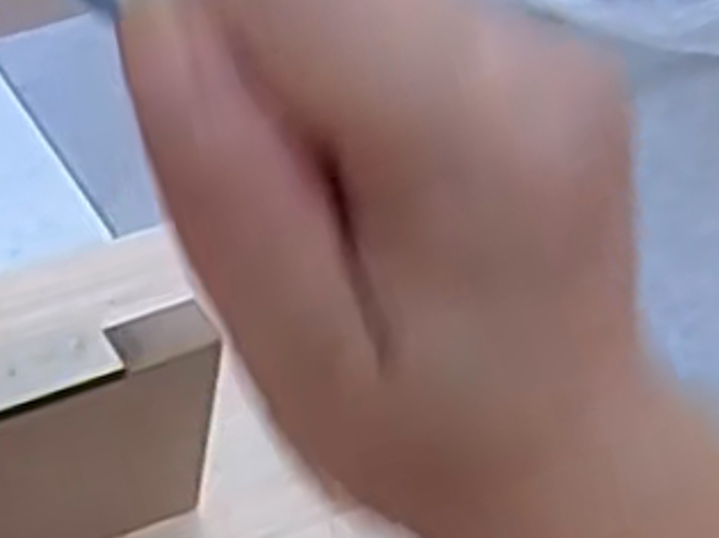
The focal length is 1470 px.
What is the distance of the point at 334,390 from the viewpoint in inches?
8.23

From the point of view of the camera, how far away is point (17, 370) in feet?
1.15

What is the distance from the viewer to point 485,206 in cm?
20.4

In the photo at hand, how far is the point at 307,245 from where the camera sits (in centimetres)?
20.4

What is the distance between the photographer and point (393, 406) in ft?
0.69

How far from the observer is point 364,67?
198mm

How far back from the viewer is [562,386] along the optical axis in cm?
21.6

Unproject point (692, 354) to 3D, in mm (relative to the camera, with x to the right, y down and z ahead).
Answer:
(116, 31, 558)

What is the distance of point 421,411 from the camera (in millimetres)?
210

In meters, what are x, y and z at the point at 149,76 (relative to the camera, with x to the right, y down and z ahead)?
(-0.029, -0.027, 0.202)

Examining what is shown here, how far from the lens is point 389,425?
211mm

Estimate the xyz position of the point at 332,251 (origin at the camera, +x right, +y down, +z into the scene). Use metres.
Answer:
(-0.004, -0.002, 0.205)
